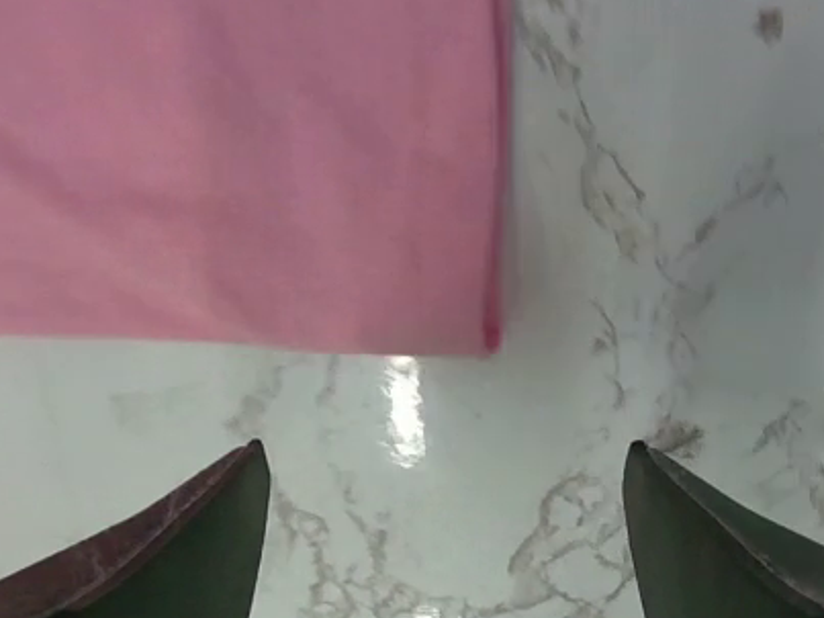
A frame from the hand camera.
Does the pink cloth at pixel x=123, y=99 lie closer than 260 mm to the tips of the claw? yes
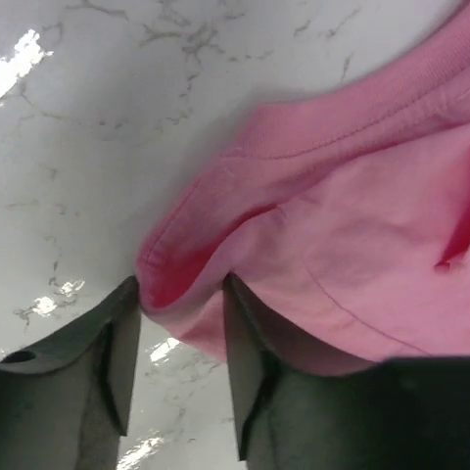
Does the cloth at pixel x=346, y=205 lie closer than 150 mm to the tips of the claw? yes
